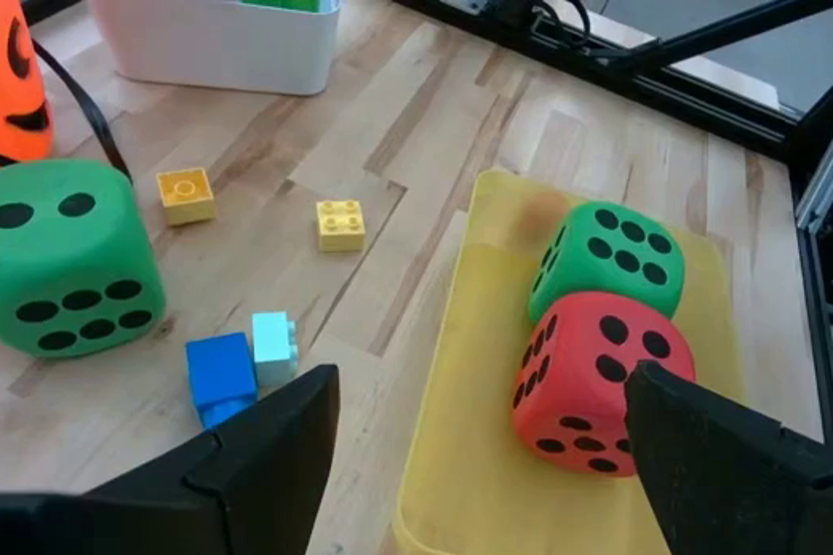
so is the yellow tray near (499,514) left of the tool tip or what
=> no
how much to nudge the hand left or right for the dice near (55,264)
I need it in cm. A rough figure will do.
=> left: 19 centimetres
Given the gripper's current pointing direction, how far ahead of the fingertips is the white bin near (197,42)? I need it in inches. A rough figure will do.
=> 14 inches
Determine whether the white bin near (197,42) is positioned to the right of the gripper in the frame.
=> no
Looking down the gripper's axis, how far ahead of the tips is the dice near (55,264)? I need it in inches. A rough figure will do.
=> 5 inches
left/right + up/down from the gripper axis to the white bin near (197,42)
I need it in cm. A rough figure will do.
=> left: 20 centimetres, up: 10 centimetres
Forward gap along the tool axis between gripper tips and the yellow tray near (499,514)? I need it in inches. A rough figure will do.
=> 6 inches
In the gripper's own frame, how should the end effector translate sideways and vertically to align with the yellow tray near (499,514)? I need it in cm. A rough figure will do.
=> right: 3 centimetres, down: 17 centimetres
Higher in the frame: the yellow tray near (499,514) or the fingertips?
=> the fingertips
